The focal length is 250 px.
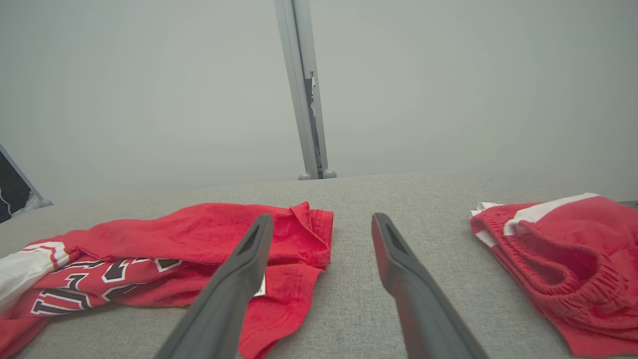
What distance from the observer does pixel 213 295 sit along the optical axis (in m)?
0.066

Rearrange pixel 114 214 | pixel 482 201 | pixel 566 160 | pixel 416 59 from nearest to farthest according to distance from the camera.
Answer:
pixel 482 201
pixel 114 214
pixel 416 59
pixel 566 160

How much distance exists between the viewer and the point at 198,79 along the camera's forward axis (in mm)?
609

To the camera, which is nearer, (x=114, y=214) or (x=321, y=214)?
(x=321, y=214)

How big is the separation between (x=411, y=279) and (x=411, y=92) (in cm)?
62.3

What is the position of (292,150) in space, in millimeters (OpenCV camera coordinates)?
(-70, -138, 693)

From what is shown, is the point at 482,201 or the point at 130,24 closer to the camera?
the point at 482,201

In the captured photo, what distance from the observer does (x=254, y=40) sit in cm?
55.6

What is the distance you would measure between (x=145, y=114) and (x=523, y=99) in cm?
96.9

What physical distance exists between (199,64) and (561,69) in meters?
0.842

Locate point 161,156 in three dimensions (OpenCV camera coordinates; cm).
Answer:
(-47.0, -13.0, 73.3)

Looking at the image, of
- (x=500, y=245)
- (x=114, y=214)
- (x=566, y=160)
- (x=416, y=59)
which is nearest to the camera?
(x=500, y=245)

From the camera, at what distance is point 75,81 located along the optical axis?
62.9cm

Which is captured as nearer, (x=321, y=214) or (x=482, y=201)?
(x=321, y=214)

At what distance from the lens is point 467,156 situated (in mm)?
660

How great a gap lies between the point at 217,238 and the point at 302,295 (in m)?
0.090

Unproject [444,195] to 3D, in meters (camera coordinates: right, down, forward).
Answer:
(0.169, -0.006, 0.325)

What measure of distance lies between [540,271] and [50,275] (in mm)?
422

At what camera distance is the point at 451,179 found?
36.3cm

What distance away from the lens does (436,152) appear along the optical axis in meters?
0.663

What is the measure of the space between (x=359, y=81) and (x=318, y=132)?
16.3 centimetres

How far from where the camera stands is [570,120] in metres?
0.577

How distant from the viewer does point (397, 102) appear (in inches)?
23.87
